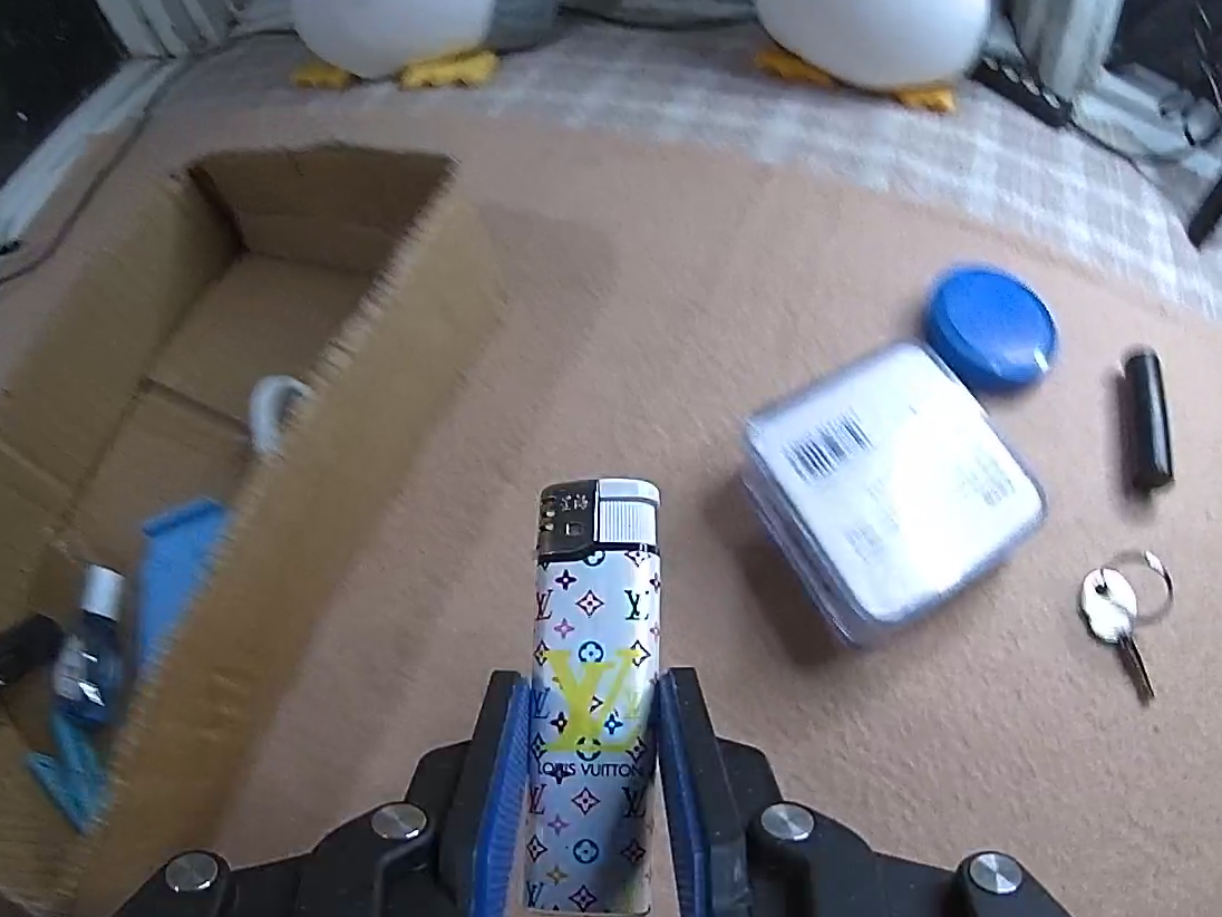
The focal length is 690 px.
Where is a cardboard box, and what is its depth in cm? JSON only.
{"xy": [342, 270], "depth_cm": 26.8}
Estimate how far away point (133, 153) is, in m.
0.401
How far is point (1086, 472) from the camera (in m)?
0.187
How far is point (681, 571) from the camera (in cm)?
19.7
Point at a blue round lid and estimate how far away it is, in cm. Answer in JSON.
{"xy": [987, 325], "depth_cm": 20.1}
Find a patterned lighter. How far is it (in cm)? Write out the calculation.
Pixel: (597, 637)
Endpoints: (531, 694), (650, 698)
Apparent size = √((650 - 531)² + (698 - 694)²) = 119 px
True size ≈ 2.1 cm
Distance from the camera = focal length × true size / apparent size = 690 × 2.1 / 119 = 12.2 cm
